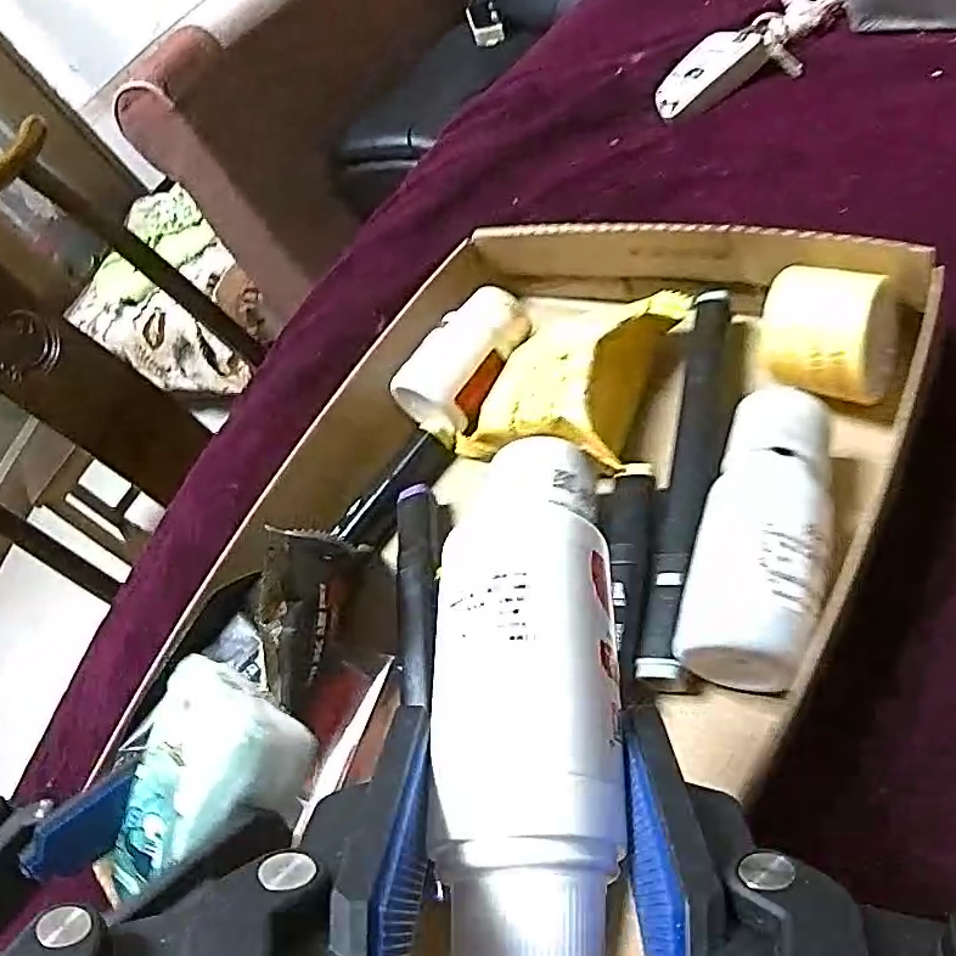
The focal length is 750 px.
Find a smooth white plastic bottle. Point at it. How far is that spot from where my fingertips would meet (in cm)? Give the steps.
Where the fingertips would meet: pixel (528, 752), depth: about 12.9 cm
Smooth white plastic bottle: pixel (528, 822), depth: about 9.4 cm
Forward = object depth - fingertip depth = 9.4 - 12.9 = -3.5 cm
Right of the fingertips: about 0.0 cm
Down from the fingertips: about 0.0 cm
Straight-line distance = sqrt(forward^2 + right^2 + down^2) = sqrt((-3.5)^2 + 0.0^2 + 0.0^2) = 3.5 cm
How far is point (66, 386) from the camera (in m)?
0.733
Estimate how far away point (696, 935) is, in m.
0.069
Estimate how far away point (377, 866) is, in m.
0.079
